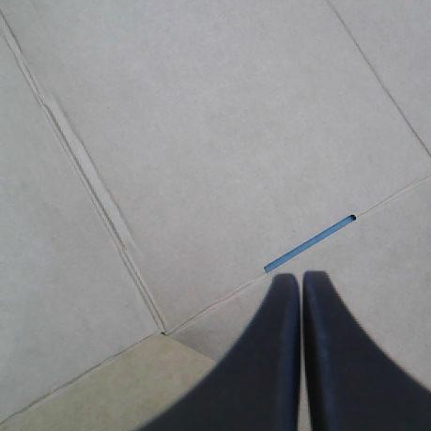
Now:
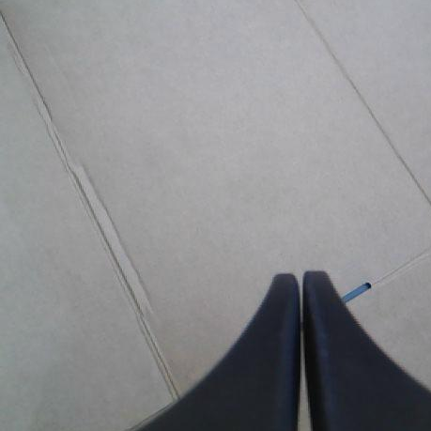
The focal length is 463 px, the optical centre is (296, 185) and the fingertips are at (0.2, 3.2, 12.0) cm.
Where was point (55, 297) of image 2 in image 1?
[33, 229]
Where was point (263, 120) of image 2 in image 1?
[244, 52]
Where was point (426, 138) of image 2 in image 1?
[413, 70]
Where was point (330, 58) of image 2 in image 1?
out of view
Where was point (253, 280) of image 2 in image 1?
[236, 213]
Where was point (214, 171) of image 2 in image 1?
[194, 104]
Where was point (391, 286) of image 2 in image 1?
[375, 218]
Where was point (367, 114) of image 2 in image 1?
[353, 45]
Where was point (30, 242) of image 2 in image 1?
[3, 174]
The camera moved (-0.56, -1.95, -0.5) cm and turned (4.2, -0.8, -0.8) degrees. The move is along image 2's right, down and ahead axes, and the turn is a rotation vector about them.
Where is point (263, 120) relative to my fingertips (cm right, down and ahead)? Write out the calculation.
Match in image 1: (244, 52)
Lens distortion: small
Without the rotation = (244, 52) rotated by (-4.2, 0.8, 0.8) degrees = (253, 88)
Shift in y = 88 - 120 = -32 px
Pixels from centre = 88 - 185 = -97 px
Depth = (focal length * move down - pixels from centre * move ahead) / shift = (463 * (-1.95) - (-97) * (-0.5)) / (-32) = (-902.85 - 48.5) / (-32) = -951.35 / (-32) = 29.7 cm
Right of the camera = (x - centre x) * depth / focal length = (263 - 296) * 29.7 / 463 = -2.1 cm
Down from the camera = (y - centre y) * depth / focal length = (120 - 185) * 29.7 / 463 = -4.2 cm
From the fingertips = (right, down, depth) - fingertips = (-2.1, -4.2, 29.7) - (0.2, 3.2, 12.0) = (-2.3, -7.4, 17.7) cm
Between the fingers? no
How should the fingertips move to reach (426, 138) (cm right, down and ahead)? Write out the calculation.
Match in image 1: (413, 70)
Lens distortion: small
Without the rotation = (413, 70) rotated by (-4.2, 0.8, 0.8) degrees = (419, 107)
Shift in y = 107 - 138 = -31 px
Pixels from centre = 107 - 185 = -78 px
Depth = (focal length * move down - pixels from centre * move ahead) / shift = (463 * (-1.95) - (-78) * (-0.5)) / (-31) = (-902.85 - 39) / (-31) = -941.85 / (-31) = 30.4 cm
Right of the camera = (x - centre x) * depth / focal length = (426 - 296) * 30.4 / 463 = 8.5 cm
Down from the camera = (y - centre y) * depth / focal length = (138 - 185) * 30.4 / 463 = -3.1 cm
From the fingertips = (right, down, depth) - fingertips = (8.5, -3.1, 30.4) - (0.2, 3.2, 12.0) = (8.3, -6.3, 18.4) cm
Between the fingers? no
